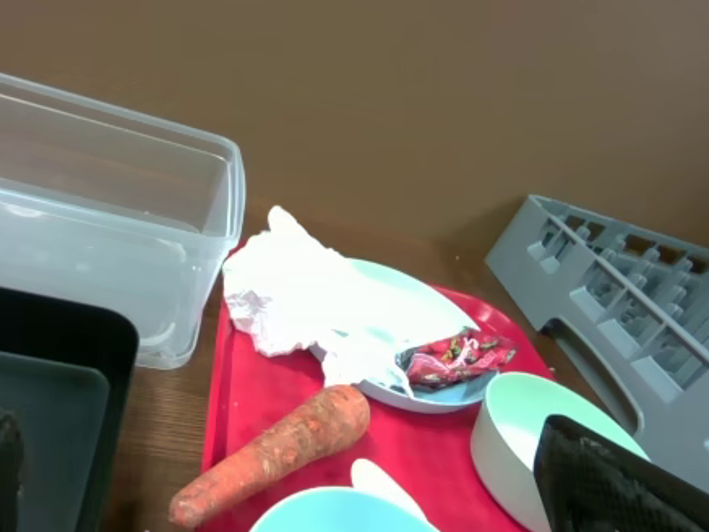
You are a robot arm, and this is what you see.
**Given the gripper's current pointing direction, how far ahead of the fingertips is the carrot at (276,446)? Measure in centimeters. Number only.**
13

**what in-plane offset gets the end effector aligned with the carrot at (276,446) in the wrist cam view
Measure in centimeters.**
left: 0; down: 14

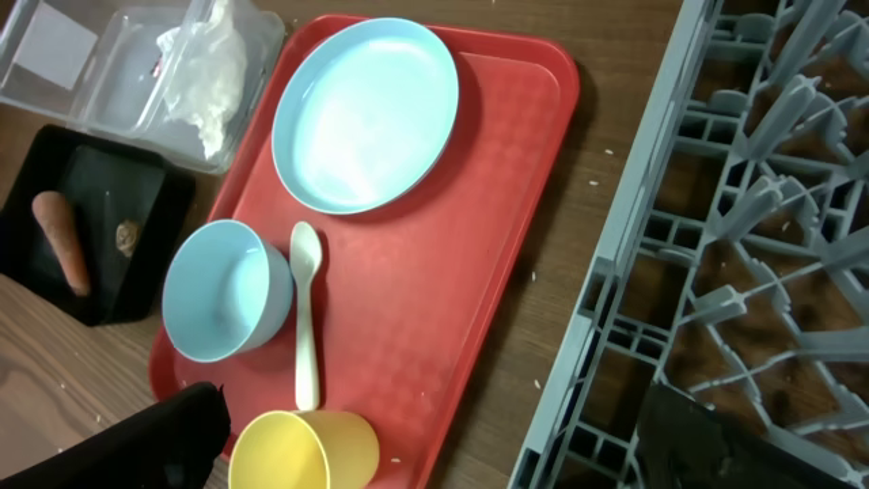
**Given the gripper's current pointing direction, how far ahead of the fingertips is the yellow cup at (306,450)? Measure in centimeters. Number only.**
15

**what in-plane offset gets the end effector aligned with the yellow cup at (306,450) in the wrist cam view
Measure in centimeters.**
left: 9; down: 20

